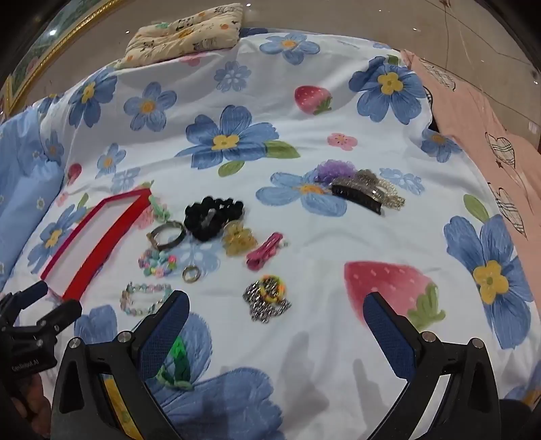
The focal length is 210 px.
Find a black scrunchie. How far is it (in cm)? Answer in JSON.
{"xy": [226, 211], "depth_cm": 27.8}
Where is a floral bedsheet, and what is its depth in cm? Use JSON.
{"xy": [243, 123], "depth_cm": 54.5}
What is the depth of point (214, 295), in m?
0.203
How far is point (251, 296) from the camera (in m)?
0.199
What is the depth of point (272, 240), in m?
0.247
